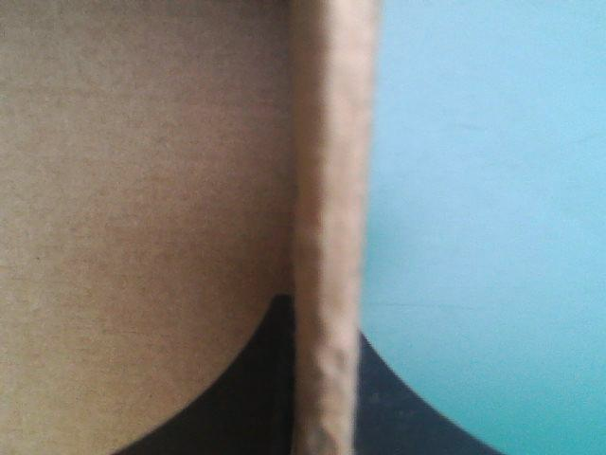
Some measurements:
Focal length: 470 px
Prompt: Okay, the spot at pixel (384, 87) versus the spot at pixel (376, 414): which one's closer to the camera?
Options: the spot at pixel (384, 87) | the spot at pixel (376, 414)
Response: the spot at pixel (376, 414)

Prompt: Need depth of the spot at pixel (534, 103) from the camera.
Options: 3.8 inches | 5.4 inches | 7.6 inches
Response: 7.6 inches

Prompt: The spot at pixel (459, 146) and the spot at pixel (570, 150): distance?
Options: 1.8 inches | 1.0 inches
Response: 1.8 inches

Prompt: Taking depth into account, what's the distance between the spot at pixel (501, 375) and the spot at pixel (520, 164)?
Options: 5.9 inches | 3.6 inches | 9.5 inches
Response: 3.6 inches

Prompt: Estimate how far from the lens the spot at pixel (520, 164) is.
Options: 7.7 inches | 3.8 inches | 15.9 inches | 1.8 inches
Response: 7.7 inches

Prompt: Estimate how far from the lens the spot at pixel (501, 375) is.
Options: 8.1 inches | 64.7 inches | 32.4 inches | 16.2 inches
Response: 8.1 inches

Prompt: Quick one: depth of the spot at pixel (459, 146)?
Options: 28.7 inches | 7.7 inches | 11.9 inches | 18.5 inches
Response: 7.7 inches

